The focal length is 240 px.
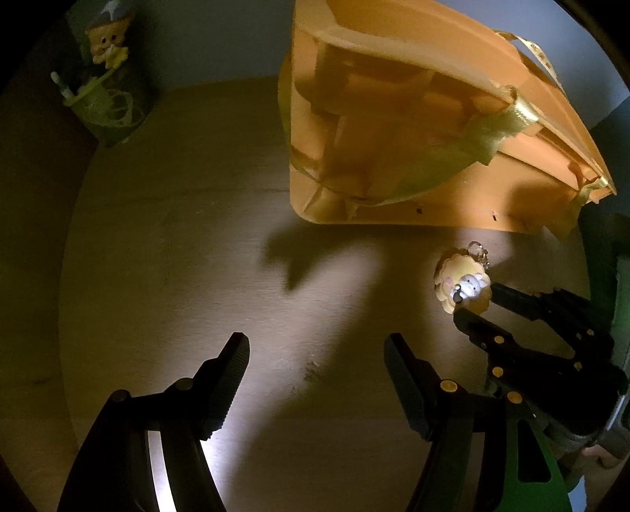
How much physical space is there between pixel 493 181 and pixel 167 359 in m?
0.28

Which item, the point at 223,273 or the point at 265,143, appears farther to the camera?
the point at 265,143

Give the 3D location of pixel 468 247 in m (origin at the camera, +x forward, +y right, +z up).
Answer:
(0.192, 0.143, 0.023)

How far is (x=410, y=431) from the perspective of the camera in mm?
159

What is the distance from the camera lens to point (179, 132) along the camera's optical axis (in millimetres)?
189

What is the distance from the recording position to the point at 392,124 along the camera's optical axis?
7.4 centimetres

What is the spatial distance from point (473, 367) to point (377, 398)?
0.10 m

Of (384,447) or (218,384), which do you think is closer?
(218,384)

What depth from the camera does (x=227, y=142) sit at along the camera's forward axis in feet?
0.62

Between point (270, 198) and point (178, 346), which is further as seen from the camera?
point (270, 198)

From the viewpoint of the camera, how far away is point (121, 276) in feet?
0.52

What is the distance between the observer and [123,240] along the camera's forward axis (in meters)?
0.16

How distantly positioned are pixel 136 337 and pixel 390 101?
220 millimetres

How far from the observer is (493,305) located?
0.611 feet

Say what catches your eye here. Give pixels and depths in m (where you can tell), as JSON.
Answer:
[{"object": "container", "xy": [414, 138], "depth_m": 0.079}, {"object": "keychain", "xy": [465, 286], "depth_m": 0.172}, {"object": "toothbrush", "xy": [61, 84]}]

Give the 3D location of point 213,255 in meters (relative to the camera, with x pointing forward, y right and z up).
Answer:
(0.171, -0.076, 0.013)

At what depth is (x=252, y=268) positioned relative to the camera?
0.17 metres

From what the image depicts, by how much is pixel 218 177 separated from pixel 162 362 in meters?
0.16
